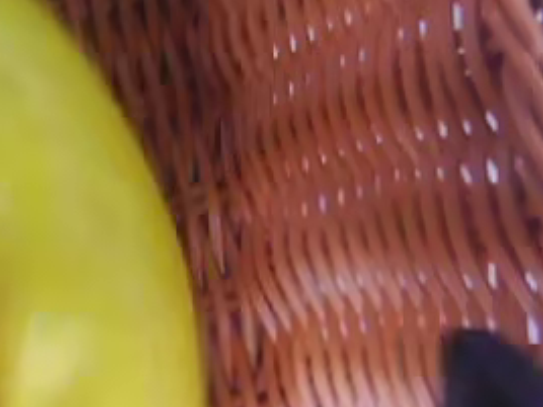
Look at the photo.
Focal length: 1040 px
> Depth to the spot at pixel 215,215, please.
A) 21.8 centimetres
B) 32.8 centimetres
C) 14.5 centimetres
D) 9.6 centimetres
A) 21.8 centimetres
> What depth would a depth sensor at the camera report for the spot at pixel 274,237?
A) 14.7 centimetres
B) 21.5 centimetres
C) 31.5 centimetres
B) 21.5 centimetres
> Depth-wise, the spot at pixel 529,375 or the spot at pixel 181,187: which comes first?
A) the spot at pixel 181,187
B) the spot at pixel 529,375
B) the spot at pixel 529,375
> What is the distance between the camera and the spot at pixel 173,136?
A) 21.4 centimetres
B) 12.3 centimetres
A) 21.4 centimetres
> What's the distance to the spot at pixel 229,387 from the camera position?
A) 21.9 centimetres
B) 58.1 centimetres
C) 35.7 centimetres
A) 21.9 centimetres
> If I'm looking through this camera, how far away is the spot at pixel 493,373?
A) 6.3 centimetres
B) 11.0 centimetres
B) 11.0 centimetres
